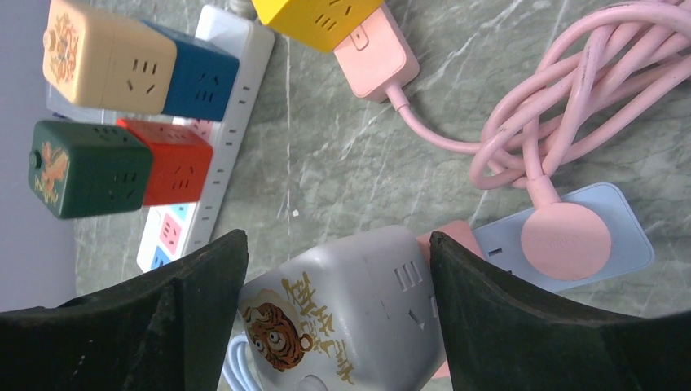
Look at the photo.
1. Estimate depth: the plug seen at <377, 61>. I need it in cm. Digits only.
23.2
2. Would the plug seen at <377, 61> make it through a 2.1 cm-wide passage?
No
